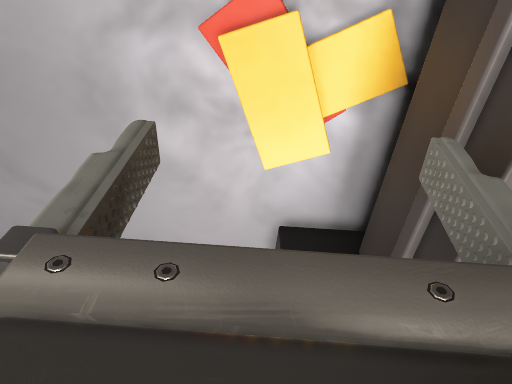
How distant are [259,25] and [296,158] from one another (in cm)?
9.5

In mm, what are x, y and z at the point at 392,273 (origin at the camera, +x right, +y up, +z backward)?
(26, -16, -74)

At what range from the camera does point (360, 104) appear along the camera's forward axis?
0.265 metres

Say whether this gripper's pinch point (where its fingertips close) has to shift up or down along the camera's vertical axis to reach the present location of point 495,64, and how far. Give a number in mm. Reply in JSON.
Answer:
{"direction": "up", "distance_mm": 33}

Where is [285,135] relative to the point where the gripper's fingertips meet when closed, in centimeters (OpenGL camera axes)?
(0.6, 2.2, -10.7)

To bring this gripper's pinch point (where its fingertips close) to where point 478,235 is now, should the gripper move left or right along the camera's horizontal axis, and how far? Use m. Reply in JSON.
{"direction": "right", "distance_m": 0.052}

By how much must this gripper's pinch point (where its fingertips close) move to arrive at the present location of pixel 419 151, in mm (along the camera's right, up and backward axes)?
(78, 5, -57)

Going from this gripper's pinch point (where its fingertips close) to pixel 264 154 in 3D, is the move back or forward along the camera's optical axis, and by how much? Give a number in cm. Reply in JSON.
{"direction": "forward", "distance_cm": 11.6}

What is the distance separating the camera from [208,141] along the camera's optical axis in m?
0.282

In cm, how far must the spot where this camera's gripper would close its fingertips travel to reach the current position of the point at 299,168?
13.6

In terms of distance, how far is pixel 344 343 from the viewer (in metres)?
0.062

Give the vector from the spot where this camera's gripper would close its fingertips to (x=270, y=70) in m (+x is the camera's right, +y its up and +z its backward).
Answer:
(-0.005, 0.058, -0.080)

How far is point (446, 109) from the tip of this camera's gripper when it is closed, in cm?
9.0

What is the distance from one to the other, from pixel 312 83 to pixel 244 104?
0.151 feet

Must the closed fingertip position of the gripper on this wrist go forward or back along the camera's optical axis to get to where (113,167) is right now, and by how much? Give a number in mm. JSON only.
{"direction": "back", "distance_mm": 35}

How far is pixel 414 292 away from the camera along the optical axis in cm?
7.0

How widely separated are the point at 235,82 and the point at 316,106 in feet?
0.182

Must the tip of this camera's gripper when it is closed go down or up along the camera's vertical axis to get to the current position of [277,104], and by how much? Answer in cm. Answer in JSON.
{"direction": "up", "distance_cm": 4.0}

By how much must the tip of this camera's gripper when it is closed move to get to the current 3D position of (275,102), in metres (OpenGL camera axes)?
(-0.001, 0.041, -0.092)

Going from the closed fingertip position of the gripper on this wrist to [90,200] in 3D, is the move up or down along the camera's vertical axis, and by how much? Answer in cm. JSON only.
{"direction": "down", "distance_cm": 2.0}
